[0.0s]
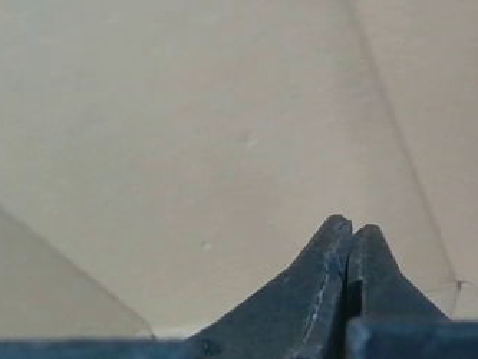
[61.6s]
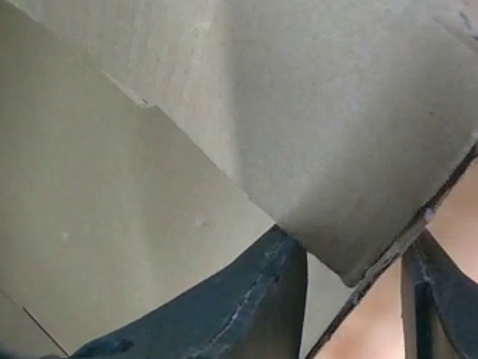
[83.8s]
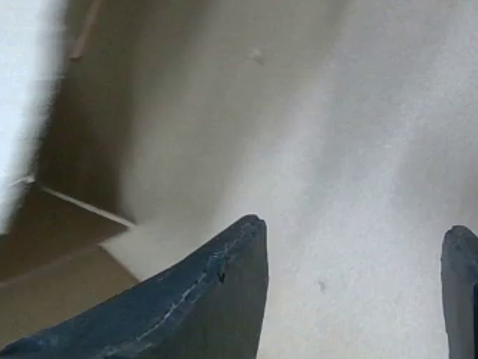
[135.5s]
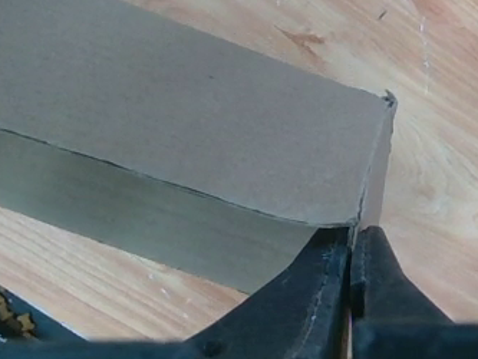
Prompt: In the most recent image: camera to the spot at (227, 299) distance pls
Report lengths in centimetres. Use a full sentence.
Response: In camera coordinates, the spot at (227, 299) has a depth of 35.3 cm.

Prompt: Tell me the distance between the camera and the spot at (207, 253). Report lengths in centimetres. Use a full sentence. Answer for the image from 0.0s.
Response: The spot at (207, 253) sits 32.5 cm from the camera.

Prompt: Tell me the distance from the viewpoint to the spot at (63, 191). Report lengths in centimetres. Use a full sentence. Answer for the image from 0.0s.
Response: In camera coordinates, the spot at (63, 191) has a depth of 30.6 cm.

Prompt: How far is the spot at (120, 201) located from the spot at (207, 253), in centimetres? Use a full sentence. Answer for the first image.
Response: Between the spot at (120, 201) and the spot at (207, 253), the distance is 5.1 cm.

